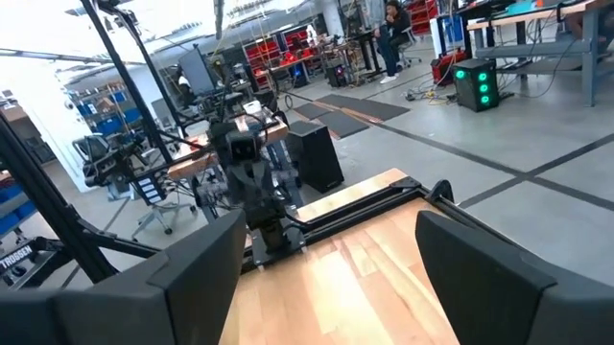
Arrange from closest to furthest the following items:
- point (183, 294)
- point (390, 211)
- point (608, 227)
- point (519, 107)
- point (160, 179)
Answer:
point (183, 294) < point (390, 211) < point (608, 227) < point (160, 179) < point (519, 107)

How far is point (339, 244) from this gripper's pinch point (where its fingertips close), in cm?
61.1

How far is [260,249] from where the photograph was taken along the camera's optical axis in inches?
28.91

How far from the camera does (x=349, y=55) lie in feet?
19.93

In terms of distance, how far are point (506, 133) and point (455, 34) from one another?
220.1 centimetres

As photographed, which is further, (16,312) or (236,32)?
(236,32)

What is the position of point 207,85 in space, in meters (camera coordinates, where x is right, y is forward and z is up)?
(-0.987, 3.113, 0.849)

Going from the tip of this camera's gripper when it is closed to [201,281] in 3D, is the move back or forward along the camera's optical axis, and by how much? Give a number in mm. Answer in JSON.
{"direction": "back", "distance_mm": 39}

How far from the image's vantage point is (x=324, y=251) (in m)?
0.69

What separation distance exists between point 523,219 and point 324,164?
1.48m

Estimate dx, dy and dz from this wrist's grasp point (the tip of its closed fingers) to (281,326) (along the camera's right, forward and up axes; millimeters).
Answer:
(-53, 435, -257)

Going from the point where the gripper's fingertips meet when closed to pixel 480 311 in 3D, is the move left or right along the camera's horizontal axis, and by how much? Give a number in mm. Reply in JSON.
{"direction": "right", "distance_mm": 32}

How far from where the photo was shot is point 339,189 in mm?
2753

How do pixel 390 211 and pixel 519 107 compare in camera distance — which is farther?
pixel 519 107

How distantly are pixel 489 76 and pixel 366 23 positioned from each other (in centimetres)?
322.1

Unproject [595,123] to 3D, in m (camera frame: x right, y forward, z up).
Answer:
(2.221, 2.350, 0.359)

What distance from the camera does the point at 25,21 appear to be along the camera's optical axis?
4.11 meters

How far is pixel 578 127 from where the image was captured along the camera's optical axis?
2.38 m

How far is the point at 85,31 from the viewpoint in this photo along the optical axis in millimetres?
4563

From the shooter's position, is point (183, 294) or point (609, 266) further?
point (609, 266)

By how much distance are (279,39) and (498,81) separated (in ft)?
12.15

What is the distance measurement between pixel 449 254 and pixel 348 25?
248.21 inches

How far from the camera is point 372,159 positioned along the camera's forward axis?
10.144ft

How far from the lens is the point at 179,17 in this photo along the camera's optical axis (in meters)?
4.78

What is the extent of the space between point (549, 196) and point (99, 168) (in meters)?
2.67

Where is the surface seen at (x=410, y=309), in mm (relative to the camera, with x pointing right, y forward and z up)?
(166, 488, -221)

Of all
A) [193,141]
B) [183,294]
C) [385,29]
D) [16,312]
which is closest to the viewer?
[16,312]
